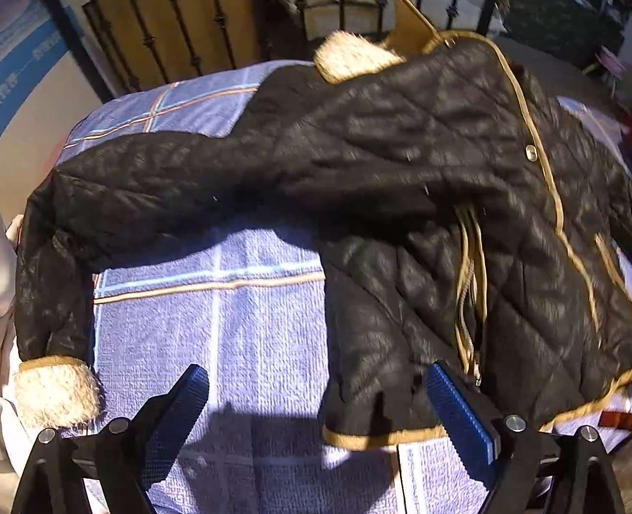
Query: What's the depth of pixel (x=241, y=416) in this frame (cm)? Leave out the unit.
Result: 21.2
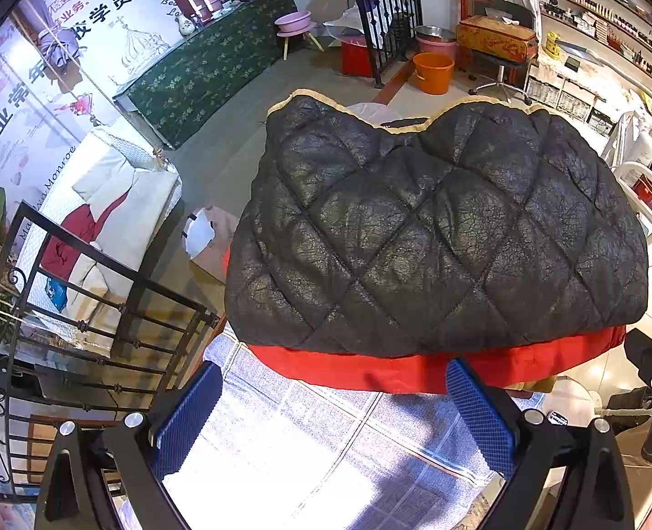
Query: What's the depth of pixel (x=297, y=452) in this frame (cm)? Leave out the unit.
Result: 52.7
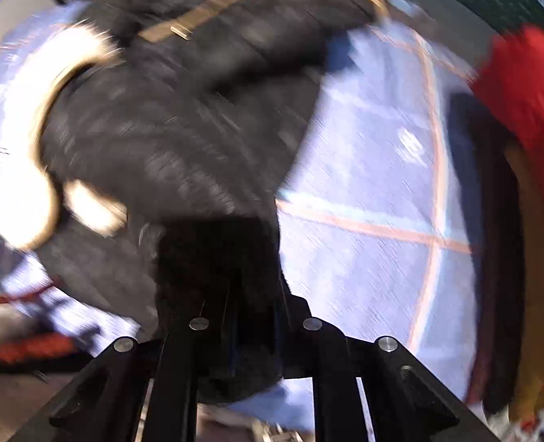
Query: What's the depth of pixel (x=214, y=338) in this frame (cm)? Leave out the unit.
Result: 7.1
